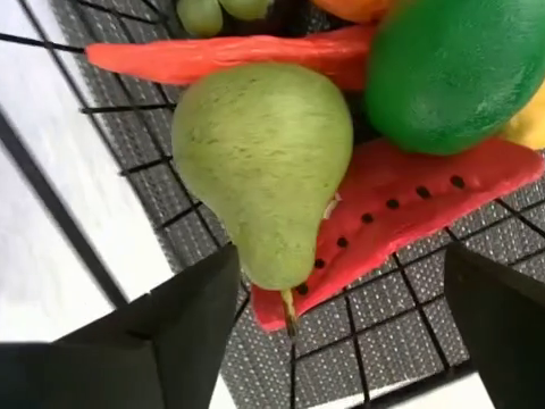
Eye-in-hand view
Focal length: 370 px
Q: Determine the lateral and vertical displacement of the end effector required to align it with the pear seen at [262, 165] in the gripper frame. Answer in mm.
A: Left 29 mm and up 22 mm.
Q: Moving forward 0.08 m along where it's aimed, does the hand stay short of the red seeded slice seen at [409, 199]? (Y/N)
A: N.
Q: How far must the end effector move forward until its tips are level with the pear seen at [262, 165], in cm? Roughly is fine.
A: ~3 cm.
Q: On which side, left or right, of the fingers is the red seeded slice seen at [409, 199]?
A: Right.
